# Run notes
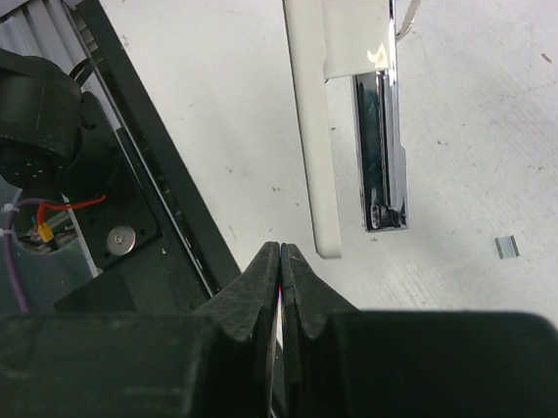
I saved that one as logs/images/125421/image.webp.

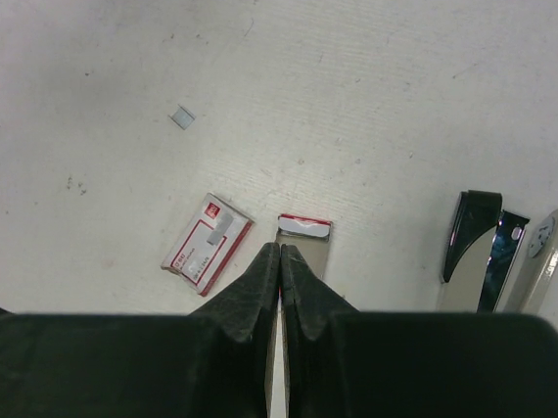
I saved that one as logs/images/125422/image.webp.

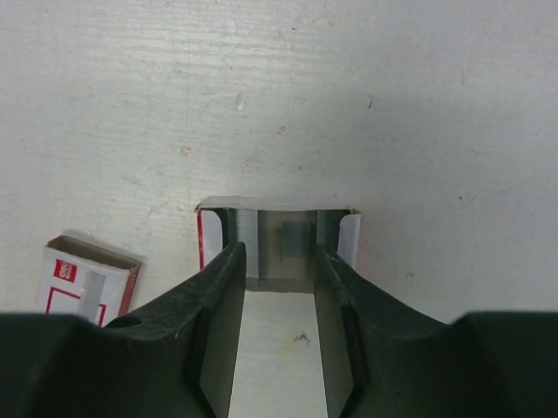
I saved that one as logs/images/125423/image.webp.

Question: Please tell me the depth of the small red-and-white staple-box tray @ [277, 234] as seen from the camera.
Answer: The small red-and-white staple-box tray @ [277, 234] lies at roughly 6.6 inches from the camera.

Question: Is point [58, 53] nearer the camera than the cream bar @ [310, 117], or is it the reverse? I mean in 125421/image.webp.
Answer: Looking at point [58, 53] and the cream bar @ [310, 117], the camera sits closer to the cream bar @ [310, 117].

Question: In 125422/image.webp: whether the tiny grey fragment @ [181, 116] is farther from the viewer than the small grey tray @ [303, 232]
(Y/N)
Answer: Y.

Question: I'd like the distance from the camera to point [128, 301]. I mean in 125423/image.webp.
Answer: Point [128, 301] sits 7.3 inches from the camera.

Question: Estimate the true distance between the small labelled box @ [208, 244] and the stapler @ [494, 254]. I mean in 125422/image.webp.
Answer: The small labelled box @ [208, 244] and the stapler @ [494, 254] sit about 7.6 inches from each other.

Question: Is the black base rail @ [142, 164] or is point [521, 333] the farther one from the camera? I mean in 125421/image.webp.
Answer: Seen from the camera, of the black base rail @ [142, 164] and point [521, 333] the further one is the black base rail @ [142, 164].

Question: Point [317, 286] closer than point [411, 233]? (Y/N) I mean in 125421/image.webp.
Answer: Y.

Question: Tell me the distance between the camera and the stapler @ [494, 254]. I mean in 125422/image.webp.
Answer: By my estimate, the stapler @ [494, 254] is 9.2 inches from the camera.

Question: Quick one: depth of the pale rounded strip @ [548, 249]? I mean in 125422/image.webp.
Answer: From where the picture was taken, the pale rounded strip @ [548, 249] is about 8.7 inches away.

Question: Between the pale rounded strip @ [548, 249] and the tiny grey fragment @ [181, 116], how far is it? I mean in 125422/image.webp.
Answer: Taking depth into account, the tiny grey fragment @ [181, 116] and the pale rounded strip @ [548, 249] are 10.9 inches apart.

